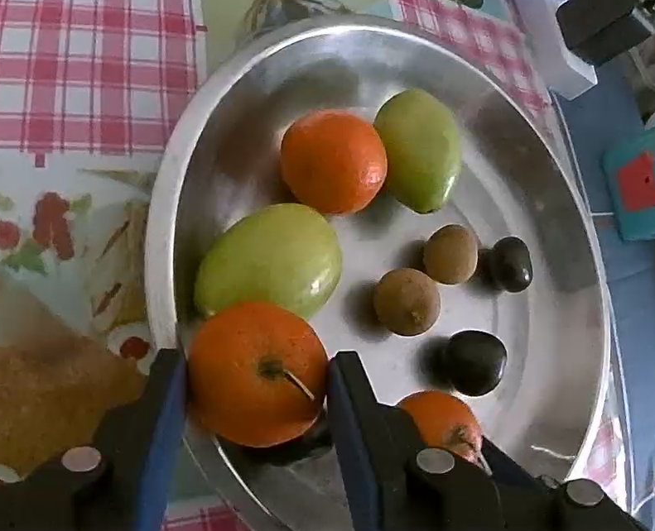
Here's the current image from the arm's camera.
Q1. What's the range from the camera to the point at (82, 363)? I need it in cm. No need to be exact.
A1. 14

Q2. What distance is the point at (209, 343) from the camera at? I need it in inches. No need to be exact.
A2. 5

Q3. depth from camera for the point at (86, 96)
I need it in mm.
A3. 163

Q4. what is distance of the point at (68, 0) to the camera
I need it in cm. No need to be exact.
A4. 17

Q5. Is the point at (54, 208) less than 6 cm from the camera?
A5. no

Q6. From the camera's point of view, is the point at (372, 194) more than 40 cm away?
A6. no

